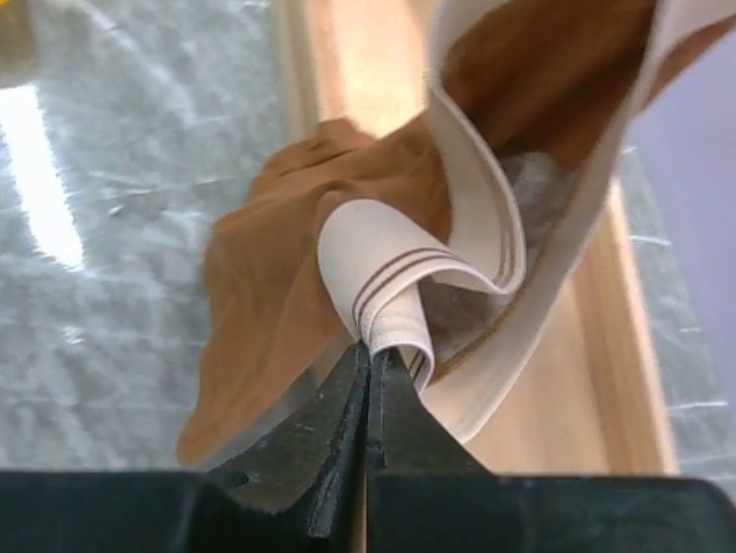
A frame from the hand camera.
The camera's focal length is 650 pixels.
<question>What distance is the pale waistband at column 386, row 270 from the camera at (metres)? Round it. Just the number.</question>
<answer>0.14</answer>
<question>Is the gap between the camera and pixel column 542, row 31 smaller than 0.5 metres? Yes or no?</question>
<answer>Yes.</answer>
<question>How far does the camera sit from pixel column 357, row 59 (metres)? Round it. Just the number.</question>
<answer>0.43</answer>
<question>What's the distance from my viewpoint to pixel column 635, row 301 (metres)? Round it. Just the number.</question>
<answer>0.45</answer>
